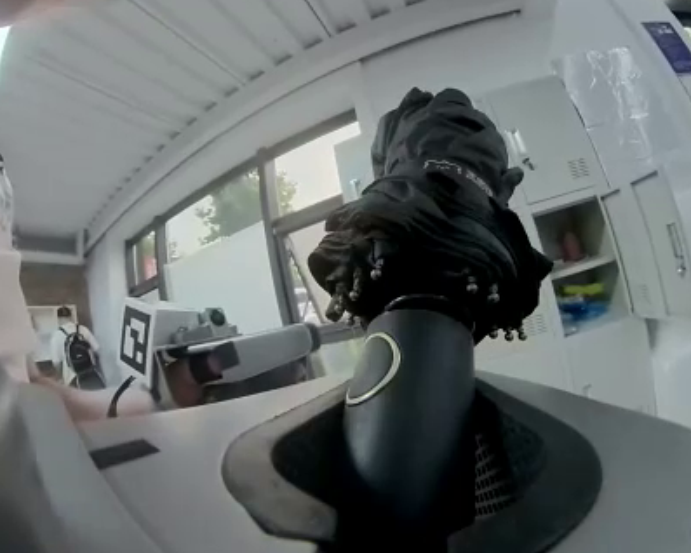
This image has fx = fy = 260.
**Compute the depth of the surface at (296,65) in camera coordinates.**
~1472 millimeters

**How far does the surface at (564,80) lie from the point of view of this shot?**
~585 millimeters

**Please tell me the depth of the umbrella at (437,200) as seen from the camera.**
~98 millimeters

